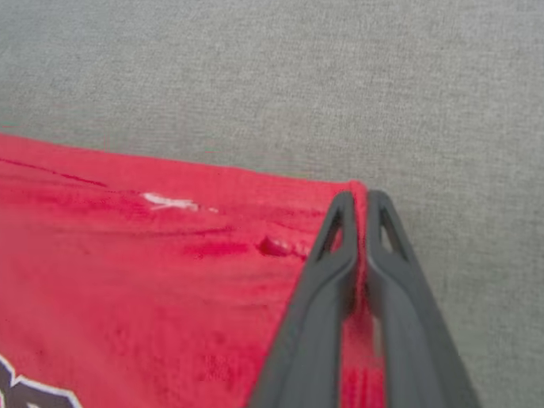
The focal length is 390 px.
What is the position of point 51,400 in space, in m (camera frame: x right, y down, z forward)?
(-0.103, 0.093, 0.210)

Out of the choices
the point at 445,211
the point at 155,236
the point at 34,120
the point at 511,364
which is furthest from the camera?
the point at 34,120

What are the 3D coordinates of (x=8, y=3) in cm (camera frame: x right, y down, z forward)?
(-22.5, -17.3, 36.6)

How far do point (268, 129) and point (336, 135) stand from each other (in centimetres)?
4.0

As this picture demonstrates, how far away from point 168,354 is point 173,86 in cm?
15.5

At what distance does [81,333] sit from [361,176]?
0.514 feet

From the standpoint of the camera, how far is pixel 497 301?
15.0cm

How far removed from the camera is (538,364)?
0.457 ft

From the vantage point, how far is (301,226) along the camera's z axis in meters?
0.178

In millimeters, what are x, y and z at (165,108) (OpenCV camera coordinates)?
(-63, -59, 250)

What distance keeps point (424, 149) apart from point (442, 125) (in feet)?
0.052

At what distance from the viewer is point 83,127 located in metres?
0.268

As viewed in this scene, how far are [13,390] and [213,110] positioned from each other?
0.175 metres

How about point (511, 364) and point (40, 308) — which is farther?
point (40, 308)

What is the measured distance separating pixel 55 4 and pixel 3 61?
0.198ft

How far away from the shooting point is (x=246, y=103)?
0.751ft

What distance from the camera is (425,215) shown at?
0.171m

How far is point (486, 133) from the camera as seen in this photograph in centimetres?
17.2

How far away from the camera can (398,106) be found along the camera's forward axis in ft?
0.635

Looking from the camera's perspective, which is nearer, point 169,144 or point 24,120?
point 169,144

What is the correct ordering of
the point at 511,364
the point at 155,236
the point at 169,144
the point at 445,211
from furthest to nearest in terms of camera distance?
1. the point at 169,144
2. the point at 155,236
3. the point at 445,211
4. the point at 511,364

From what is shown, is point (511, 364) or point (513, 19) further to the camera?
point (513, 19)

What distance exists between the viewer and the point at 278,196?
0.612ft
